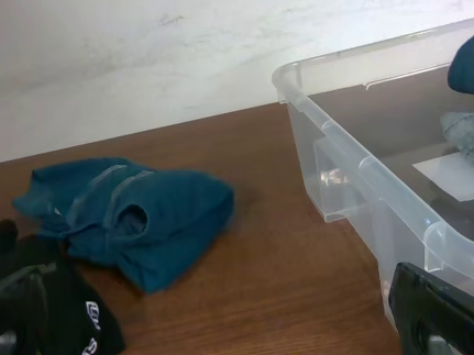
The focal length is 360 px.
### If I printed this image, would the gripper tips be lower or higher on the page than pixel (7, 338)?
higher

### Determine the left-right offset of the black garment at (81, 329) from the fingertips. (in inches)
3.9 in to the left

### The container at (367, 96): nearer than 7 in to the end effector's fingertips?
no

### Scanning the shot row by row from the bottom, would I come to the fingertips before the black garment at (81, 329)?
no

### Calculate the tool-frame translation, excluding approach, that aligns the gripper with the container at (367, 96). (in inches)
6.0 in to the right and 1.3 in down

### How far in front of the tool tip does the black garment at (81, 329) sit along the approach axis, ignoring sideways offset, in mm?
around 104 mm

